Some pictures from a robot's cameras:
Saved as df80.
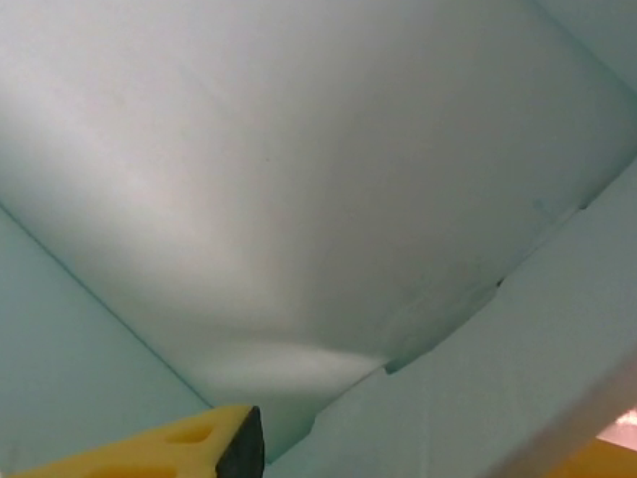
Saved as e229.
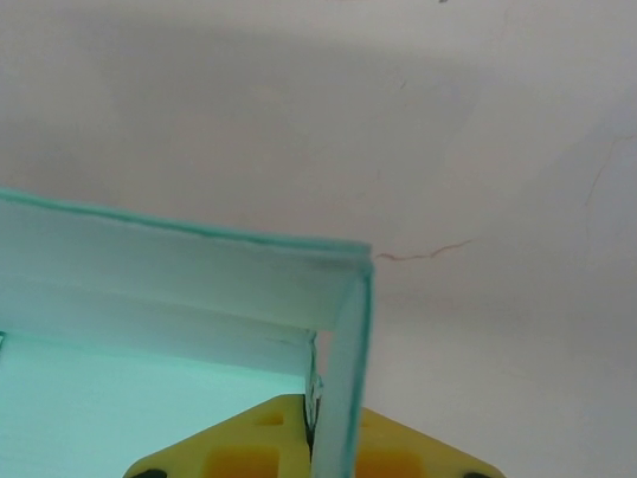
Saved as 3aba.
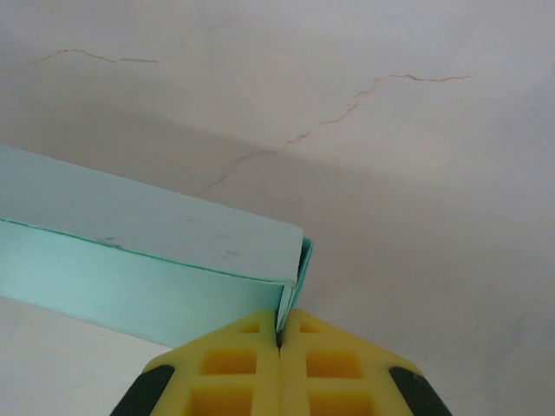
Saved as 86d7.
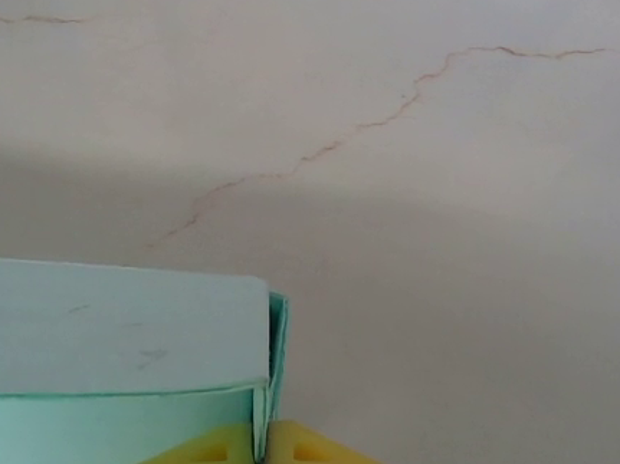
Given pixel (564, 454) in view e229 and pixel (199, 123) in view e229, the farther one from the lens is pixel (199, 123) in view e229.
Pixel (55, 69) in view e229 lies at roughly 264 mm from the camera.
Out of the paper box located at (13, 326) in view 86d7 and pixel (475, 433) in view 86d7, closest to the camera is the paper box located at (13, 326) in view 86d7.
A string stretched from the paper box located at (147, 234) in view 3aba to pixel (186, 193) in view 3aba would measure 137 mm.
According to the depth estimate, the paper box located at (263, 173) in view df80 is 106 mm from the camera.
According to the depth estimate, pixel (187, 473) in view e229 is 62 mm from the camera.
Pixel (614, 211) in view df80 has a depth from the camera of 79 mm.
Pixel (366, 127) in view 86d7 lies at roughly 240 mm from the camera.
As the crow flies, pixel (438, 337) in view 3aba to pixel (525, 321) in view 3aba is 55 mm.
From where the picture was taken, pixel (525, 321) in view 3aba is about 198 mm away.
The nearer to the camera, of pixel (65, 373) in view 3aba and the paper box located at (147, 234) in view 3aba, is the paper box located at (147, 234) in view 3aba.
